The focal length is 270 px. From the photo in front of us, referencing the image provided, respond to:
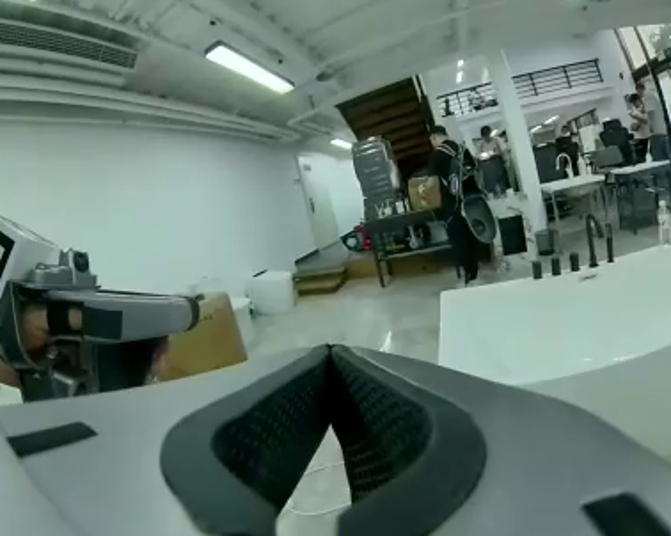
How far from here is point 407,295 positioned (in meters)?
2.981

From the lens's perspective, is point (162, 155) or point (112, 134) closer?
point (112, 134)

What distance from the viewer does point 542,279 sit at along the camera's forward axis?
3.771 feet

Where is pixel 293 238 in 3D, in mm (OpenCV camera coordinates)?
(-731, -502, 4629)

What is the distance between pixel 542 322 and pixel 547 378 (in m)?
0.311

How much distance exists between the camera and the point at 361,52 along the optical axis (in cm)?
239.5

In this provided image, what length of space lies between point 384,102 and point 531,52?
269.3cm

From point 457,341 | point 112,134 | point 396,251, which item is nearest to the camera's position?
point 457,341

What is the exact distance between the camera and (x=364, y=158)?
375.9 centimetres

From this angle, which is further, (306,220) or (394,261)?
(306,220)

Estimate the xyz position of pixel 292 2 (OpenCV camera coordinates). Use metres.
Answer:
(-0.382, -2.228, 1.582)

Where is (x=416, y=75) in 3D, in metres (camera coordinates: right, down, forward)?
(1.254, -2.875, 3.304)

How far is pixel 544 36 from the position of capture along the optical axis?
242.0 cm

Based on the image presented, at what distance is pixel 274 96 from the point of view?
10.604 feet

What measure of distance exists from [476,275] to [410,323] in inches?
42.99

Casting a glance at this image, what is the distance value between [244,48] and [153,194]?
176.4 cm

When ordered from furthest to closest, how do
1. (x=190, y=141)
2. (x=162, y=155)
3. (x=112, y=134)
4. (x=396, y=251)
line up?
(x=396, y=251) → (x=190, y=141) → (x=162, y=155) → (x=112, y=134)

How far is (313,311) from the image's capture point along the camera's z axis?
10.540ft

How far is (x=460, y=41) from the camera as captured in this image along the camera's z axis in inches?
96.44

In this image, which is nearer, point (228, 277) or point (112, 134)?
point (112, 134)

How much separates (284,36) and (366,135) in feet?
8.583

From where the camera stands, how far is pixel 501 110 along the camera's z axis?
8.794 ft

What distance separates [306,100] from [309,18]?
1.804m
